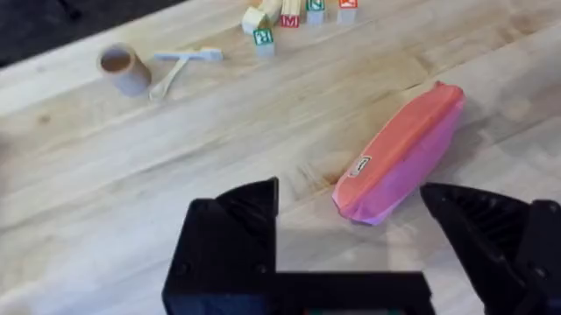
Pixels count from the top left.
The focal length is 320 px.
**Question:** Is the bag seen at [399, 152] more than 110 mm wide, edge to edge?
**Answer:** no

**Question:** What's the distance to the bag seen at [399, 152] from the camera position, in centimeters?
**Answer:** 39.0 cm

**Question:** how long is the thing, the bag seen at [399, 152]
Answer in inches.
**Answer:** 8.8 in

